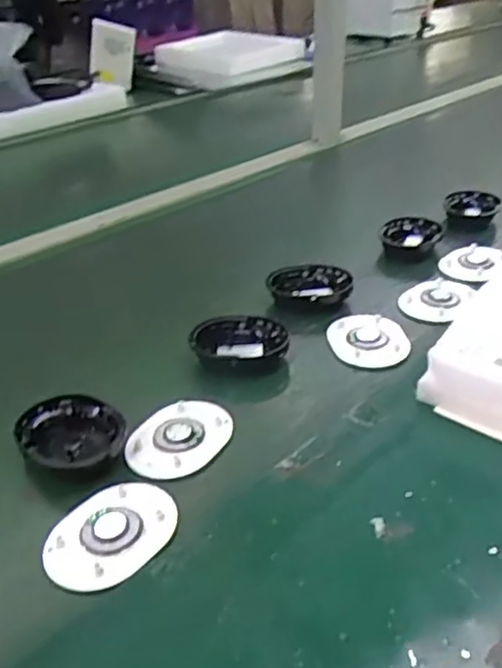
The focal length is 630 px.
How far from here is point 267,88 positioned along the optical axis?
5.092ft

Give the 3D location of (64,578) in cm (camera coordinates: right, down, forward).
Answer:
(-11.5, 15.1, 38.0)

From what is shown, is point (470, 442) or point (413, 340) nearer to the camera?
point (470, 442)

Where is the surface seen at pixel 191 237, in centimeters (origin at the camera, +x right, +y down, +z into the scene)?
(-8.9, -14.4, 94.8)

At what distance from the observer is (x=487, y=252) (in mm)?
729

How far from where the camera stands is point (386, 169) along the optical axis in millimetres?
1192

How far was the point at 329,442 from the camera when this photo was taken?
464 millimetres

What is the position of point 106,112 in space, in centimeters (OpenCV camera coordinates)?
(-30.4, -46.7, 134.4)

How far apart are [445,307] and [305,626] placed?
0.384 metres

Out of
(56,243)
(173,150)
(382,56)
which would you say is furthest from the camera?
(382,56)

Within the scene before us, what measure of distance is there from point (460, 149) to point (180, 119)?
0.615m

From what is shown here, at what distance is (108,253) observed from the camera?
864mm

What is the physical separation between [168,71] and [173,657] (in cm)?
152.7

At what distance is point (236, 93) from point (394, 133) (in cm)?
48.3

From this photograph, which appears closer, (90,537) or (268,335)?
(90,537)

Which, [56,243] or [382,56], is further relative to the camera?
[382,56]

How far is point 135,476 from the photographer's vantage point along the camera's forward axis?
45.4 centimetres

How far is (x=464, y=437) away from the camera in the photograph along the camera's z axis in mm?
473

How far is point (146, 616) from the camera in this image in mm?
355

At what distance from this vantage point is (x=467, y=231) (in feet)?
2.566

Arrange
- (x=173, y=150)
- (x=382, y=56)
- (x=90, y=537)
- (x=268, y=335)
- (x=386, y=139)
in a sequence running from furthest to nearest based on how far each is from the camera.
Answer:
(x=382, y=56)
(x=173, y=150)
(x=386, y=139)
(x=268, y=335)
(x=90, y=537)

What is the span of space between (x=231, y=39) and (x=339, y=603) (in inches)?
66.14

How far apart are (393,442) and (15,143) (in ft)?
3.428
